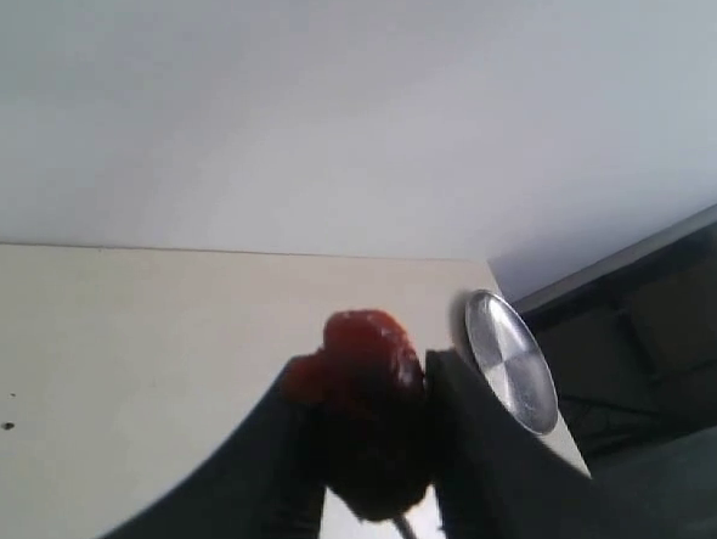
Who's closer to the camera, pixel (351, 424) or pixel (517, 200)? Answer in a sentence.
When pixel (351, 424) and pixel (517, 200) are compared by distance to the camera, the closer is pixel (351, 424).
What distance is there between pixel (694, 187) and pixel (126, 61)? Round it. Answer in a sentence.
A string stretched from pixel (694, 187) to pixel (126, 61) would measure 103 cm.
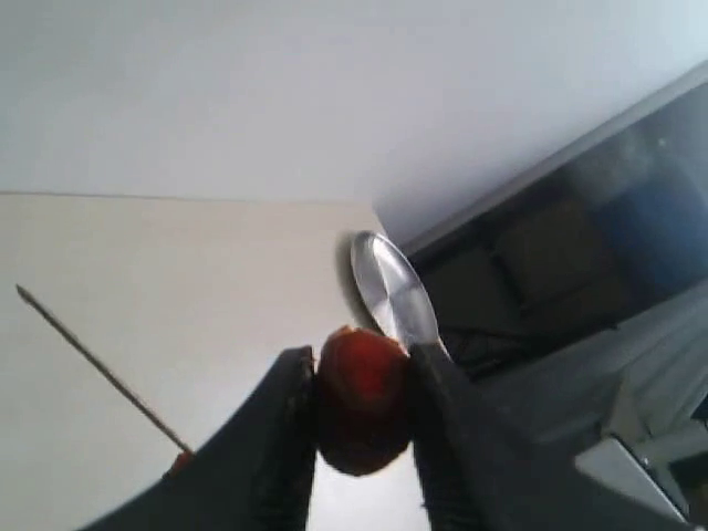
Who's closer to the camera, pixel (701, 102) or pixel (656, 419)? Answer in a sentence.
When pixel (701, 102) and pixel (656, 419) are compared by distance to the camera, the closer is pixel (656, 419).
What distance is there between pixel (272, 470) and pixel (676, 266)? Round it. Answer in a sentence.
A string stretched from pixel (272, 470) to pixel (676, 266) would measure 345 cm.
